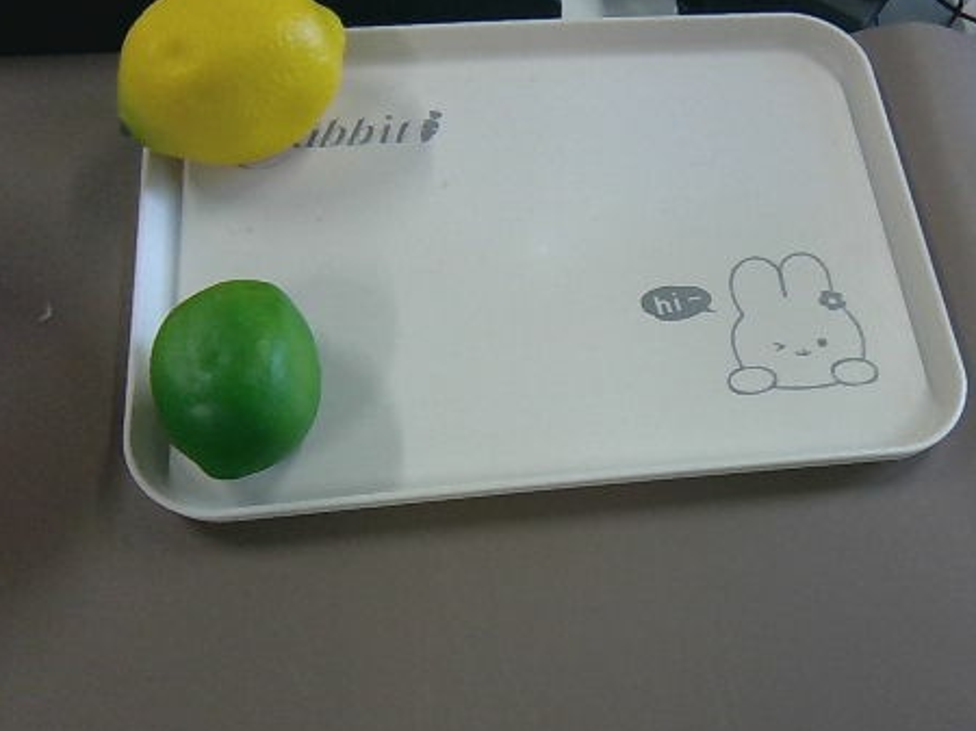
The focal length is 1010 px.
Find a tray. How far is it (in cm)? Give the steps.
Location: (582, 252)
Edge pixels: (132, 289), (916, 215)
Apparent span = √((916 - 132)² + (289 - 215)²) = 787 px
Actual span ≈ 29.9 cm
Depth = focal length × actual span / apparent span = 1010 × 29.9 / 787 = 38.4 cm
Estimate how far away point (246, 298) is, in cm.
32.3
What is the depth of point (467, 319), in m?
0.379
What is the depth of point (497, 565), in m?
0.344
